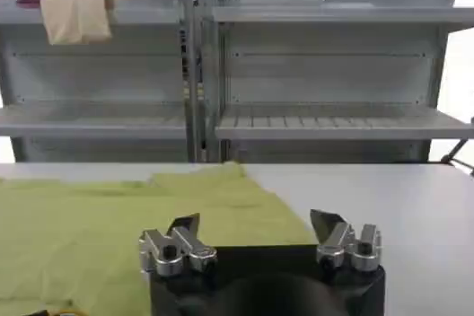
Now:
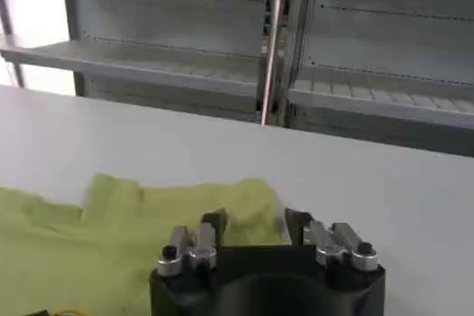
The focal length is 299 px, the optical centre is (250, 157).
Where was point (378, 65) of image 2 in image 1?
[292, 97]
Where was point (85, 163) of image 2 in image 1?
[43, 213]
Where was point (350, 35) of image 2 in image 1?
[264, 75]
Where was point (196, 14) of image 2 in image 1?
[127, 71]
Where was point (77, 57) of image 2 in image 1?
[15, 123]
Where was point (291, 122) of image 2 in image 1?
[227, 154]
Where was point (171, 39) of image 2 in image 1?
[106, 94]
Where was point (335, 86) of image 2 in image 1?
[255, 119]
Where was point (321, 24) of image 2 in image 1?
[239, 69]
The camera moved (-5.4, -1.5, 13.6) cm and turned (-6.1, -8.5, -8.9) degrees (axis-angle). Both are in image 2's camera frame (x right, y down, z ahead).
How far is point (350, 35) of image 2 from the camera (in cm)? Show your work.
Same point in image 1: (264, 75)
Lens distortion: small
Without the rotation = (264, 75) rotated by (6.1, 8.5, 8.9) degrees = (326, 44)
Parallax in x = 326 - 350 = -24 px
Pixels from centre = 326 - 250 = 76 px
Depth = (focal length · move right - pixels from centre · move ahead) / parallax = (299 · (-5.4) - 76 · 13.6) / (-24) = (-1614.6 - 1033.6) / (-24) = -2648.2 / (-24) = 110.3 cm
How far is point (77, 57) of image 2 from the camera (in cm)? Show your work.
Same point in image 1: (15, 123)
Lens distortion: small
Without the rotation = (15, 123) rotated by (6.1, 8.5, 8.9) degrees = (85, 65)
Parallax in x = 85 - 77 = 8 px, too small to triangulate
Estimated depth ≈ 98.0 cm
